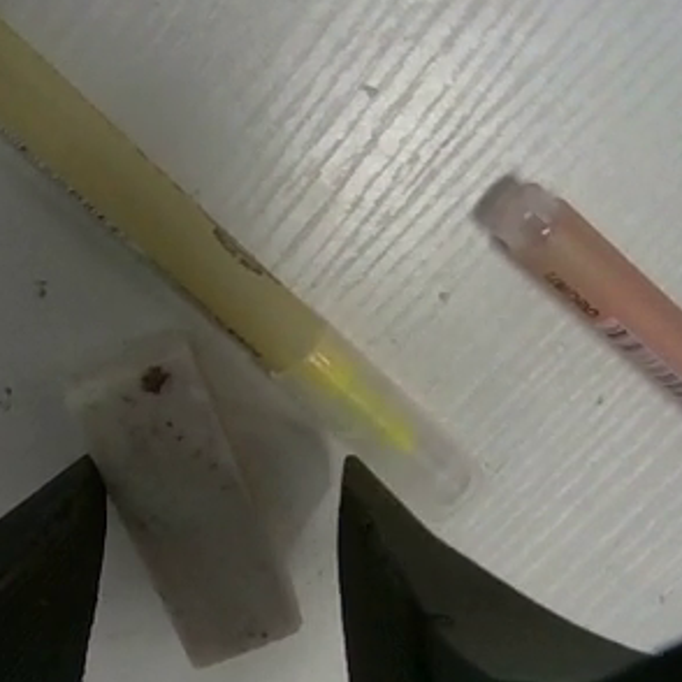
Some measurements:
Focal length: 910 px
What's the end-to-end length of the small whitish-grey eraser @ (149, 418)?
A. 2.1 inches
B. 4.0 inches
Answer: A
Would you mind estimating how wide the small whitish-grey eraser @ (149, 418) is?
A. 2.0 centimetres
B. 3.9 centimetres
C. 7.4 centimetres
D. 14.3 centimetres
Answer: A
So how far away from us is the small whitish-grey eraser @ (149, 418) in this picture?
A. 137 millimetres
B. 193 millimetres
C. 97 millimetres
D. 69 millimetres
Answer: A
